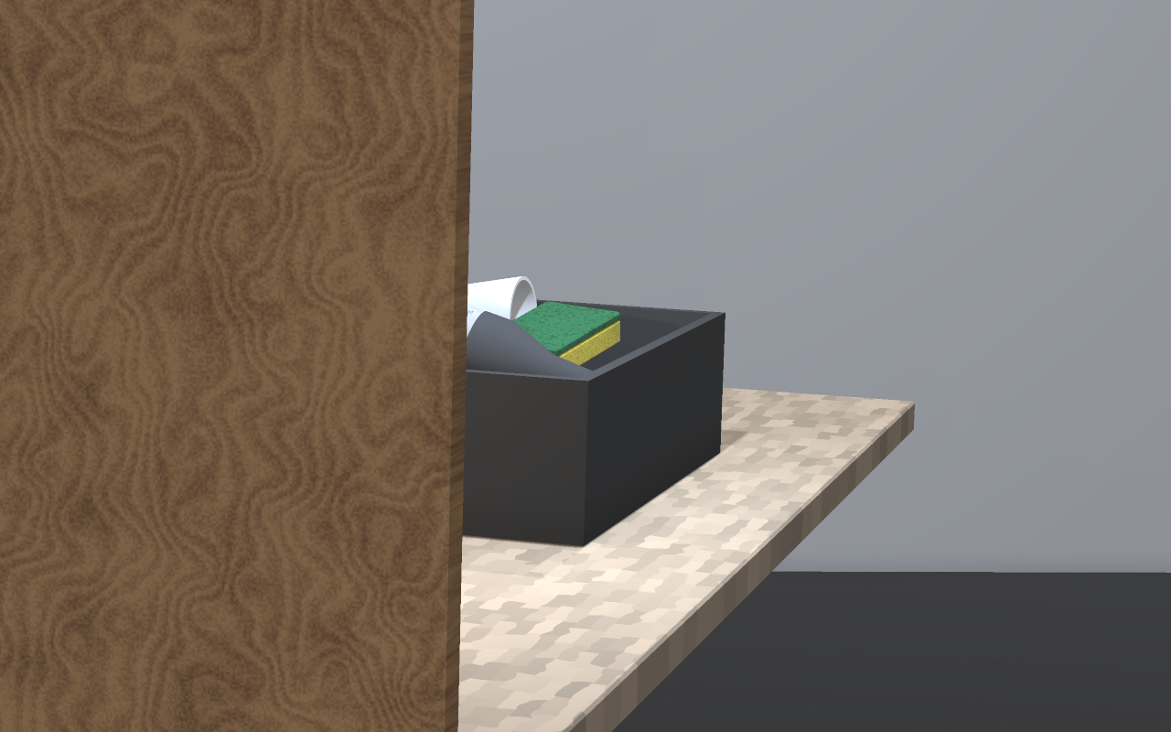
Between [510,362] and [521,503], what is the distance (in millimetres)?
176

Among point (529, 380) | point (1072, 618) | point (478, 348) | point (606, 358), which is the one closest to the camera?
point (529, 380)

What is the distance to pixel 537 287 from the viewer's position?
17.795 ft

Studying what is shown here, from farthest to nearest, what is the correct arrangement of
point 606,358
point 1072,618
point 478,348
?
1. point 1072,618
2. point 606,358
3. point 478,348

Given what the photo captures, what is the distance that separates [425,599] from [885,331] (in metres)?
4.25

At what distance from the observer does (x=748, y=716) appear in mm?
4535

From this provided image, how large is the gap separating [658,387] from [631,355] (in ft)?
0.23

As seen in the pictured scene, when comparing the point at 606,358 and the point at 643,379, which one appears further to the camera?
the point at 606,358

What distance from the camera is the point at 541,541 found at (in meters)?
2.05

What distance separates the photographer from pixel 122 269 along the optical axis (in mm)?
1341

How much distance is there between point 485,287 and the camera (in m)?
2.37

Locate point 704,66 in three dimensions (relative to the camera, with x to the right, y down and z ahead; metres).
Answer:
(0.226, -0.567, 5.393)

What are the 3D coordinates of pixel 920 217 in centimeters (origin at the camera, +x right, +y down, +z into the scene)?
(64.6, -28.6, 548.5)

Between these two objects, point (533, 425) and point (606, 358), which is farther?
point (606, 358)

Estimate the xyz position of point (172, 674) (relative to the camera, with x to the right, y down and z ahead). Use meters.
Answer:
(-0.198, 0.148, 1.363)

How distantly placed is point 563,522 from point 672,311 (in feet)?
1.33

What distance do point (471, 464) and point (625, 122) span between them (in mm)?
3383

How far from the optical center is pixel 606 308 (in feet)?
7.94

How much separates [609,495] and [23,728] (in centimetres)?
77.0

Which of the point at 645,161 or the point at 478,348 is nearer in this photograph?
the point at 478,348

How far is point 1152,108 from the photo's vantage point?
550.3cm

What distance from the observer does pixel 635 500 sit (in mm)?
2167

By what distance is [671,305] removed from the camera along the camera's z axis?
5458mm
